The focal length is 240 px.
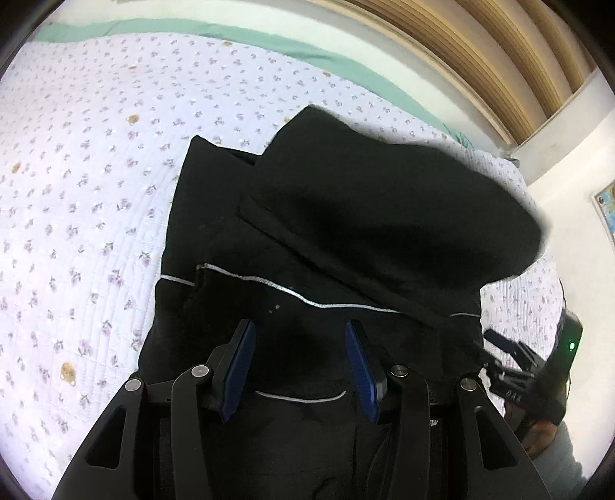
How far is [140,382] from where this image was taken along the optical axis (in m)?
0.06

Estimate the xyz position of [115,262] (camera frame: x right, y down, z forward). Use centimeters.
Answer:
(-17.6, 0.0, 17.3)

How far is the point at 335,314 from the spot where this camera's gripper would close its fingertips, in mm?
87

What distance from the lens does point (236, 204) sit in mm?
212

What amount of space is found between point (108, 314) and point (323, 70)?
0.59m

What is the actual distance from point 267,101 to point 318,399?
17.38 inches

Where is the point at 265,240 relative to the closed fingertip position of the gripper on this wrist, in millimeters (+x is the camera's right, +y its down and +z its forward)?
(-32, -54, 78)

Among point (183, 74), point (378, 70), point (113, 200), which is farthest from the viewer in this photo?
point (378, 70)

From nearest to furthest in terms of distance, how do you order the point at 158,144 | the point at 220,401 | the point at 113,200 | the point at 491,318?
the point at 220,401 → the point at 113,200 → the point at 158,144 → the point at 491,318

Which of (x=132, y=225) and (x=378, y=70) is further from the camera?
(x=378, y=70)

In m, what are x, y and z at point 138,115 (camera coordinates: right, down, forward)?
(-0.238, -0.213, 0.233)

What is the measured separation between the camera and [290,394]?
187 millimetres

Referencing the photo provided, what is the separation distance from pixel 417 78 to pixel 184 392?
2.587 feet

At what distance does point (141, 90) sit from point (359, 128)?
1.388 feet

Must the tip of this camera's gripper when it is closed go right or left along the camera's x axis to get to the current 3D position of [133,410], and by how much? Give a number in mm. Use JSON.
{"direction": "left", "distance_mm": 53}

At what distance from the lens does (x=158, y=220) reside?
0.21 metres

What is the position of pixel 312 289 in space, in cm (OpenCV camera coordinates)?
(1.0, 2.4, 21.1)

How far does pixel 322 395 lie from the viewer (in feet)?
0.64

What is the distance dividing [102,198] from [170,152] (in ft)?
0.34

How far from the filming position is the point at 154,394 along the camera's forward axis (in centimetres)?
6.3

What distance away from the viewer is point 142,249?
0.623 ft

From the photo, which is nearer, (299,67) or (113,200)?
(113,200)

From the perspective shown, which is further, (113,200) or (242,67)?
(242,67)

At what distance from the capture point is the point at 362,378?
0.269ft

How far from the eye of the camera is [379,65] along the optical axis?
0.45 meters

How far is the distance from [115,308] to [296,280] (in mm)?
171

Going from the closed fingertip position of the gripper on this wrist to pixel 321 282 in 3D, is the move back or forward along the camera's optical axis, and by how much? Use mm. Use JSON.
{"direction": "forward", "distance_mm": 85}
